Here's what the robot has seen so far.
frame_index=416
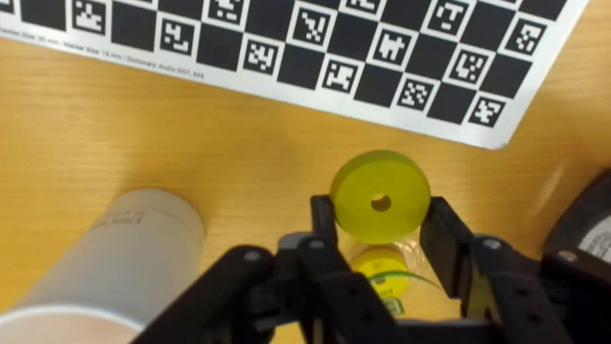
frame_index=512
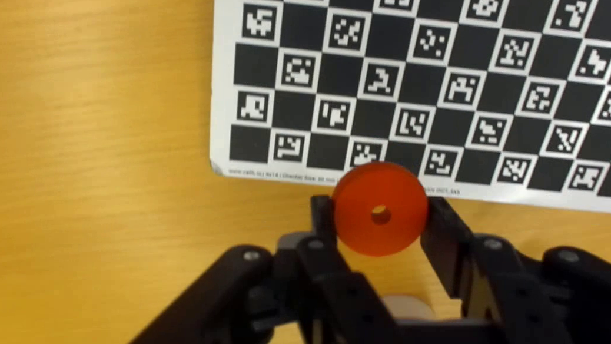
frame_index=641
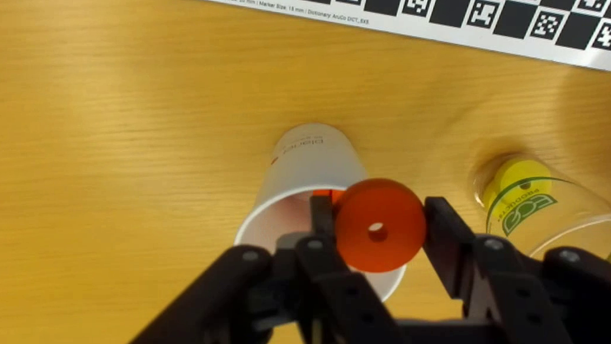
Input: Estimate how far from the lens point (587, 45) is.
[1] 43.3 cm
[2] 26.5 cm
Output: 2
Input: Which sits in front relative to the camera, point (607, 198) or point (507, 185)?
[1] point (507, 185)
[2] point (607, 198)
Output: 1
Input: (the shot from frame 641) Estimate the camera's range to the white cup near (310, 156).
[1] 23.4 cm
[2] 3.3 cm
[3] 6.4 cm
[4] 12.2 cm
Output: 1
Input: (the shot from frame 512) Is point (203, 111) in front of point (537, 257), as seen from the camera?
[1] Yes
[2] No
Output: 1
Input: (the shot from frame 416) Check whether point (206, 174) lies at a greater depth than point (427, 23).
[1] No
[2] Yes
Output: 2
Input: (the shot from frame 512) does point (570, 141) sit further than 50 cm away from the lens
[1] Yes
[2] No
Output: 2
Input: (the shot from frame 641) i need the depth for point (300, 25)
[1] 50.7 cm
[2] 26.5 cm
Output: 2
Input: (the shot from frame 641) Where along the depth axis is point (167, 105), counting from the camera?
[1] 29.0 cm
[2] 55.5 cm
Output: 1
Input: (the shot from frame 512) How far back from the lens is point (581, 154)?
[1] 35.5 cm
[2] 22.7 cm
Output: 2
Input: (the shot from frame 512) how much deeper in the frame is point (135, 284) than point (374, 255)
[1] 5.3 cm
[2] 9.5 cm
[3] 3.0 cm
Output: 2
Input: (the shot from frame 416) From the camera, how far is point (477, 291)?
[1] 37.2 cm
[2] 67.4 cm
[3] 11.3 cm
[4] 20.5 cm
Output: 3
